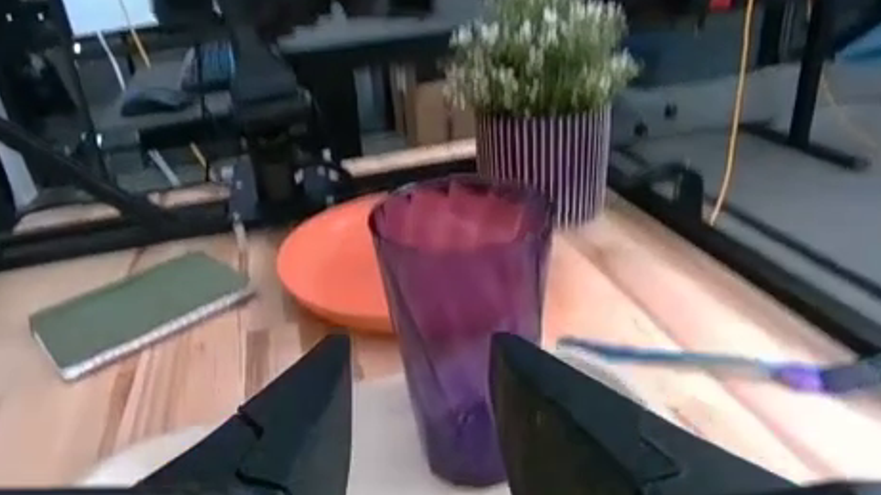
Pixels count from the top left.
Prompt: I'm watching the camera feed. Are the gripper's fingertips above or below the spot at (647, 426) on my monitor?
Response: above

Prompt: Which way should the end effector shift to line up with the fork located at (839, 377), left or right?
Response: right

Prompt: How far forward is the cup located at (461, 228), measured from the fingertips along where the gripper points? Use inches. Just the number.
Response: 9

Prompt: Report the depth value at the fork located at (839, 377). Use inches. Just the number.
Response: 15

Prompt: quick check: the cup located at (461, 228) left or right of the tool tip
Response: right

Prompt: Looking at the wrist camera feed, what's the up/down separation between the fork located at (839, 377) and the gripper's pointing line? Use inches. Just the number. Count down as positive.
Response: 6

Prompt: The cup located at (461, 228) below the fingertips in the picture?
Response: no

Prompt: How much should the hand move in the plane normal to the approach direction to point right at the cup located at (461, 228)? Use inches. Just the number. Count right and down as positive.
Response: 1, 2

